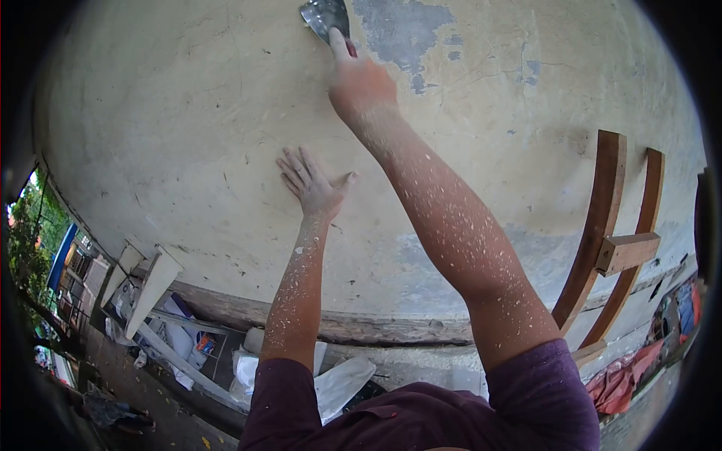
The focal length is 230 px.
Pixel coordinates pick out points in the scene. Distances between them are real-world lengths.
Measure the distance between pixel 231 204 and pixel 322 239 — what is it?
1.085 feet

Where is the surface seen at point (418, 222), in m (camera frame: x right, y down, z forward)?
(0.056, -0.004, 0.222)

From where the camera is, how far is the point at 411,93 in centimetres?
30.4

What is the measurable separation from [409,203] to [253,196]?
0.428m

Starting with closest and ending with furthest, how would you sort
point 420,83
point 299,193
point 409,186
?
point 409,186
point 420,83
point 299,193

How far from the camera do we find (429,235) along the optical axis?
21.6 cm

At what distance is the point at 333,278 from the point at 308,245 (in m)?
0.452

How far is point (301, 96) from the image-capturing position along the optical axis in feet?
1.058

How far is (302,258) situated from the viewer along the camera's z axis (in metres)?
0.365

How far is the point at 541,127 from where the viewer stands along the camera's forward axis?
11.35 inches

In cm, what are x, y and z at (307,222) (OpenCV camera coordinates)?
(-9.8, -0.8, 41.0)

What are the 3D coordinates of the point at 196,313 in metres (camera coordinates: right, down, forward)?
(-2.048, 1.079, 2.186)

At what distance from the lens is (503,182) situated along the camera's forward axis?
399mm

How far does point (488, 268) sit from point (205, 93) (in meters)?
0.518

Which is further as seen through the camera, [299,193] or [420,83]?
[299,193]

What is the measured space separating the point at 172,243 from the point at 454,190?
1162 mm

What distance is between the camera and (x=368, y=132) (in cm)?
21.8

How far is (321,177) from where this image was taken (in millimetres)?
421

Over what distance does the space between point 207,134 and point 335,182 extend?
0.300 m

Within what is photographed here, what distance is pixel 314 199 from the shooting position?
1.389 feet

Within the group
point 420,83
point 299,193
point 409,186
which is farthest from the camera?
point 299,193
